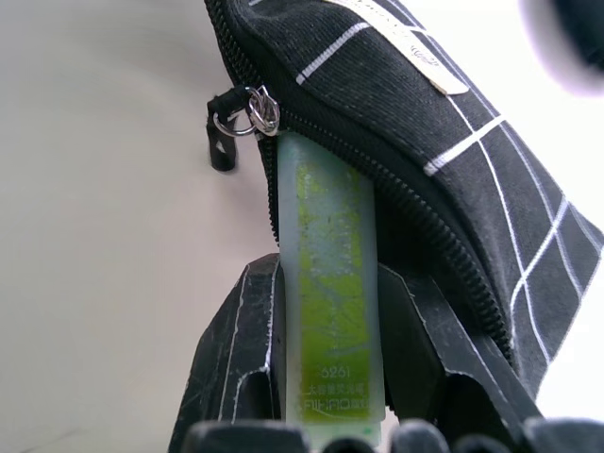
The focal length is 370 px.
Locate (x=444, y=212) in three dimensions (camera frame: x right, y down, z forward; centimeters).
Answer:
(3.0, -0.3, 7.5)

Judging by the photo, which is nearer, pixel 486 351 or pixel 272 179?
pixel 486 351

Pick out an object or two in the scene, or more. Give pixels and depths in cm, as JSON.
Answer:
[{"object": "highlighter", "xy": [327, 284], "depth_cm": 8.5}]

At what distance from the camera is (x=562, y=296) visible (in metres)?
0.11

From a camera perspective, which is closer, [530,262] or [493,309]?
[493,309]

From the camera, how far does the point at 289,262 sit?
8.8 cm

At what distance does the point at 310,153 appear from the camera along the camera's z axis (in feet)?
0.29

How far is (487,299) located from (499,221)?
0.03 meters

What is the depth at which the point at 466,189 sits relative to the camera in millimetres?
79

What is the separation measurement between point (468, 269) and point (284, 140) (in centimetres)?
5.1

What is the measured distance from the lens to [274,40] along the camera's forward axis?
0.285ft

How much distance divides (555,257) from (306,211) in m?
0.08

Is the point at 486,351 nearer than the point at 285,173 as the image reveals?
Yes

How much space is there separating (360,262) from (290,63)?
48 millimetres

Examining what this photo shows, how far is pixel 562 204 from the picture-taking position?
0.384 ft

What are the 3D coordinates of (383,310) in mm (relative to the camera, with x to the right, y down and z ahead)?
(19, 19, 84)

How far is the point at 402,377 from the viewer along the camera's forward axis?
0.237 feet

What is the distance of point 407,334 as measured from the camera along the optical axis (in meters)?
0.07
